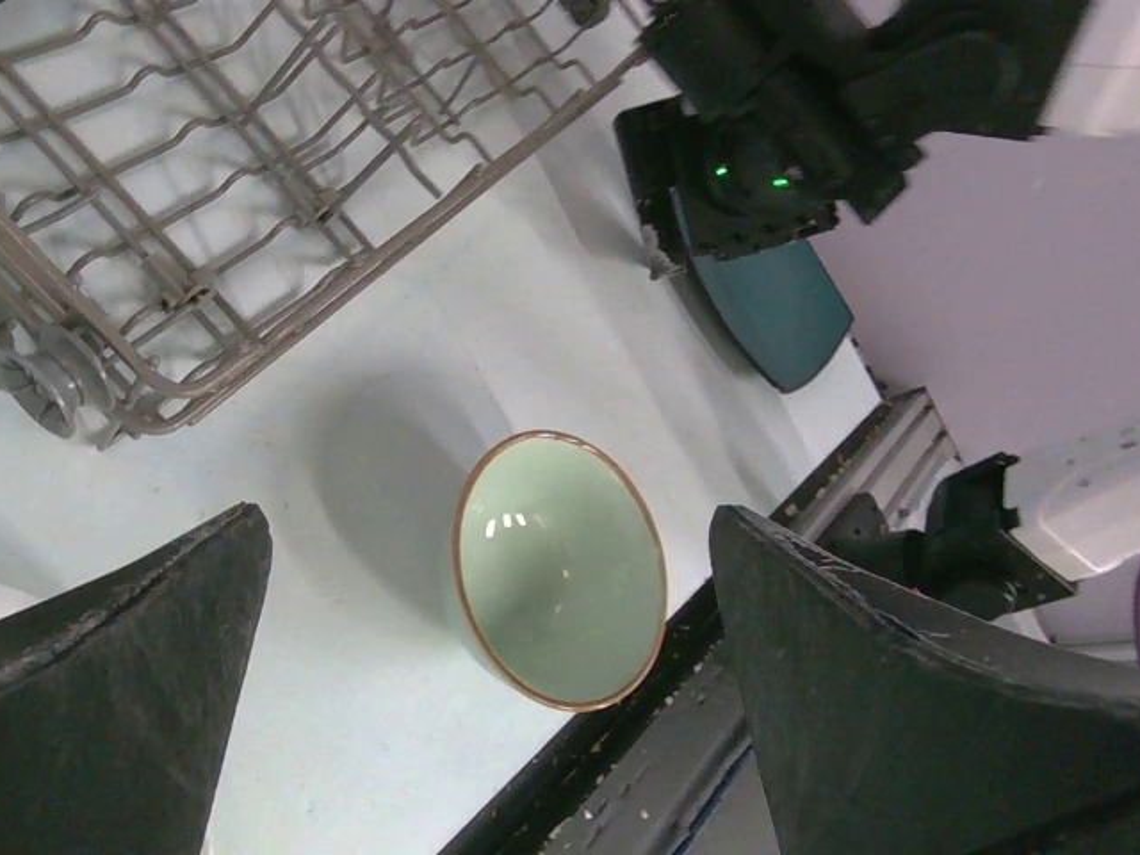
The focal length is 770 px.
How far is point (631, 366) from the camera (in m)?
0.498
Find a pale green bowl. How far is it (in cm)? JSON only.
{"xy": [560, 578], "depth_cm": 37.3}
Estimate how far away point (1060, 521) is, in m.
0.400
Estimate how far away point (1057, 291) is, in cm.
65.7
